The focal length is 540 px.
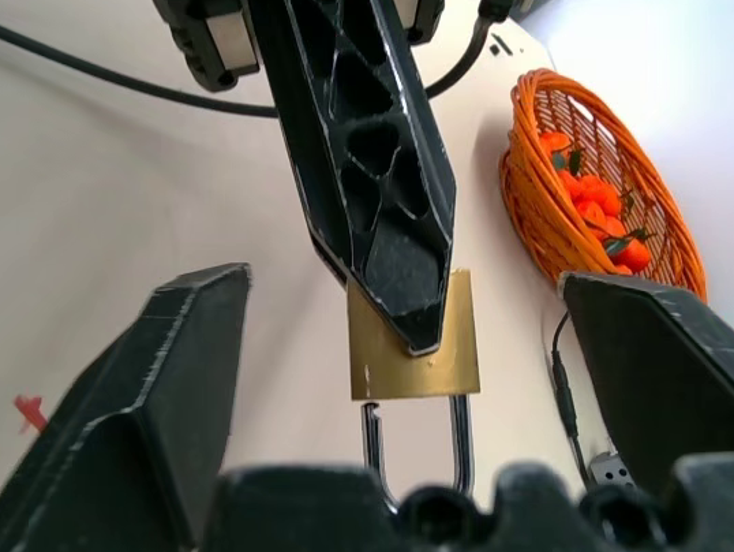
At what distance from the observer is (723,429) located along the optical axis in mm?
62

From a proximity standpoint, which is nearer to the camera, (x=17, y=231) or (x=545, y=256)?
(x=17, y=231)

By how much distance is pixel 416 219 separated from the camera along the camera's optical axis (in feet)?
0.316

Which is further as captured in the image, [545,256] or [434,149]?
[545,256]

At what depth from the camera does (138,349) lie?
6.7cm

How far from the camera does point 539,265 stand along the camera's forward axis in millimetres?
453

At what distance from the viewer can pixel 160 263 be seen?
0.235 meters

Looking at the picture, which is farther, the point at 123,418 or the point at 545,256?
the point at 545,256

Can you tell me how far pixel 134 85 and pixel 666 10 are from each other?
26.77 inches

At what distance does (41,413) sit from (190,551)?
14.0cm

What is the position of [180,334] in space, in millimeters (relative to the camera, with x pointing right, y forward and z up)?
(-24, 69, -7)

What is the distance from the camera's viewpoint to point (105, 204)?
22.9cm

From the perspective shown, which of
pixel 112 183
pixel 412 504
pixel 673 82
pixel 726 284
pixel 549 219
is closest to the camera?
pixel 412 504

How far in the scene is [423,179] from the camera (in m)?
0.096

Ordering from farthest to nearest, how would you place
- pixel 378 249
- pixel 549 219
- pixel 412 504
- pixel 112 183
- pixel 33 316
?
pixel 549 219, pixel 112 183, pixel 33 316, pixel 378 249, pixel 412 504

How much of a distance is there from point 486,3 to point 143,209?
169mm

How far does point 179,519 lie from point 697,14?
78.6 cm

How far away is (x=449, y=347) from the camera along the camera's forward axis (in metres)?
0.101

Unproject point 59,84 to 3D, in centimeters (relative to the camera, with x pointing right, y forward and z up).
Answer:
(-13.7, 23.5, 8.5)

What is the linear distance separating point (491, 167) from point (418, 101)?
40.0 centimetres

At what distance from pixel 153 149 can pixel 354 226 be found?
194 mm

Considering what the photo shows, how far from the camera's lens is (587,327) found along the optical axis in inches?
3.80

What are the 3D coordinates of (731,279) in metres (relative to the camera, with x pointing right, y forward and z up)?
(0.376, 0.546, -0.004)
